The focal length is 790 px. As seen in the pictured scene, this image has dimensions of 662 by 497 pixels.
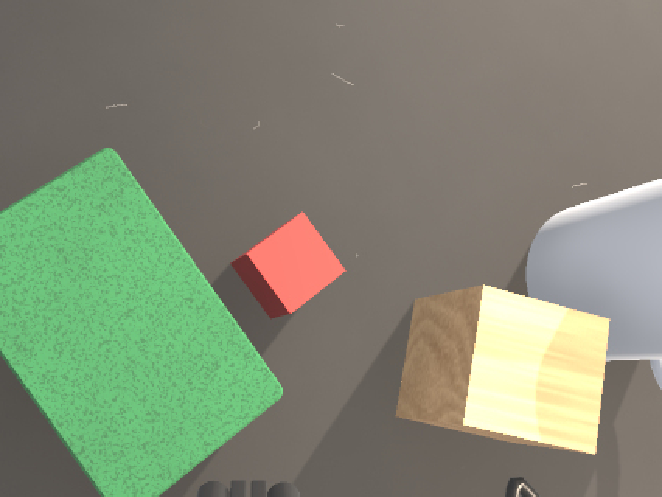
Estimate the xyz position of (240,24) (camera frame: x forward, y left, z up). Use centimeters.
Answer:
(34.3, 4.0, 9.9)

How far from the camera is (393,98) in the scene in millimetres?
363

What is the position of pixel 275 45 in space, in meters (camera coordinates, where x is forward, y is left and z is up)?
(0.347, 0.024, 0.090)

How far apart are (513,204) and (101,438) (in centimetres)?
21.4

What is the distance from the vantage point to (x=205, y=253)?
32.2 centimetres

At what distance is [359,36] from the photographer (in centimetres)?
36.2

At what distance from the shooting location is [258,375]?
290mm

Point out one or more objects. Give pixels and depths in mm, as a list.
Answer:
- sponge [111,330]: 274 mm
- block [505,368]: 295 mm
- mug [656,277]: 297 mm
- cube [288,267]: 303 mm

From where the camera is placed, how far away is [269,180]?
33.6cm

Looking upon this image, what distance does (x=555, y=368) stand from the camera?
0.302 meters

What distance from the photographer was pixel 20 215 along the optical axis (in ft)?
0.883

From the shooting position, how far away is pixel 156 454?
0.273m

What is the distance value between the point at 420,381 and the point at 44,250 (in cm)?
15.7
